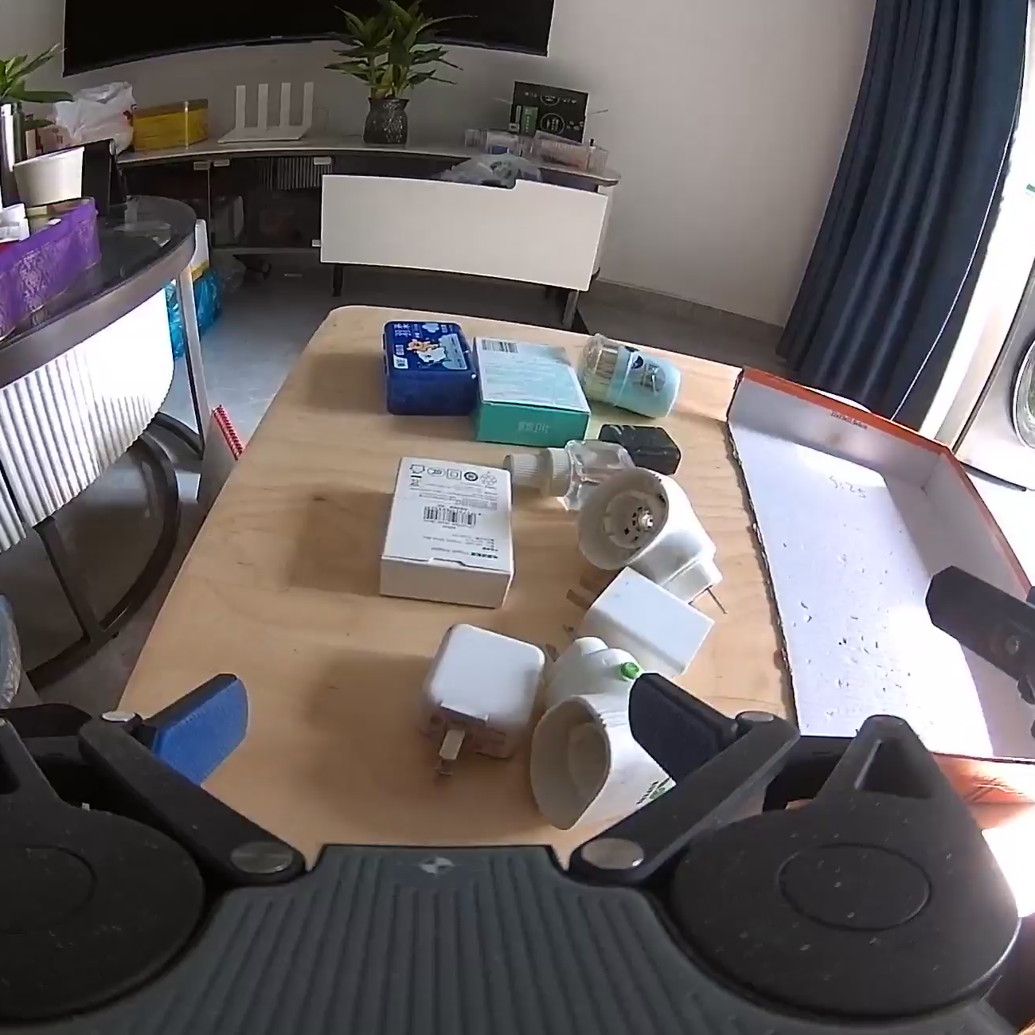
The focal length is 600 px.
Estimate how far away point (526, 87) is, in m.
1.17
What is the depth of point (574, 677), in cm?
20.2
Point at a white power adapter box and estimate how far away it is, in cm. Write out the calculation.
Pixel: (449, 537)
Edge pixels: (389, 524), (511, 538)
Span in pixels = √((511 − 389)² + (538 − 524)²) = 123 px
Actual span ≈ 5.5 cm
Distance = focal length × actual span ÷ span in pixels = 600 × 5.5 ÷ 123 = 26.8 cm
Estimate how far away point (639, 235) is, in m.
1.47
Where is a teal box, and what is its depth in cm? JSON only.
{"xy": [533, 400], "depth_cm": 35.6}
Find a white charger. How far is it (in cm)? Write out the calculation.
Pixel: (484, 677)
Edge pixels: (424, 689), (529, 719)
Span in pixels = √((529 − 424)² + (719 − 689)²) = 109 px
Actual span ≈ 3.8 cm
Distance = focal length × actual span ÷ span in pixels = 600 × 3.8 ÷ 109 = 20.9 cm
